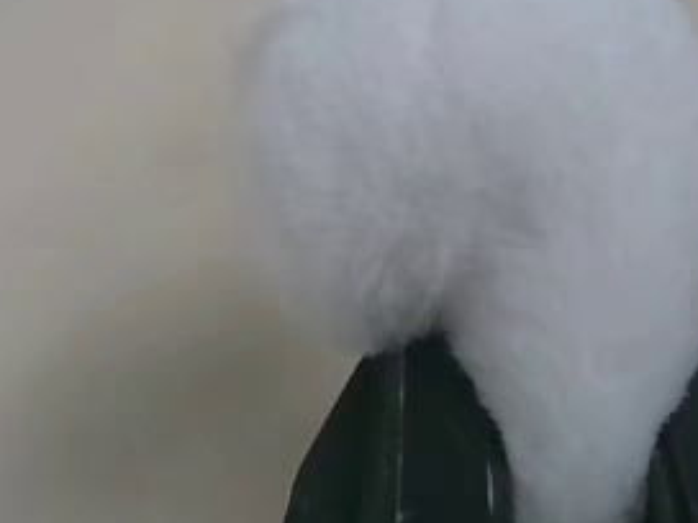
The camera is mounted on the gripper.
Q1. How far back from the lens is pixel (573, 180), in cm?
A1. I'd say 6.8 centimetres.

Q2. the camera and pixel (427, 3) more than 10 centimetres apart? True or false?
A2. false

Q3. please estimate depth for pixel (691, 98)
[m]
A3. Estimated at 0.071 metres.

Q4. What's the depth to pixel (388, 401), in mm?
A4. Looks like 70 millimetres.

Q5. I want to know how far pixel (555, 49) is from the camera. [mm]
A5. Maybe 68 millimetres.

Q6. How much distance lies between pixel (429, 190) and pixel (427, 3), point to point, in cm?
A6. Around 1.3 centimetres, point to point.

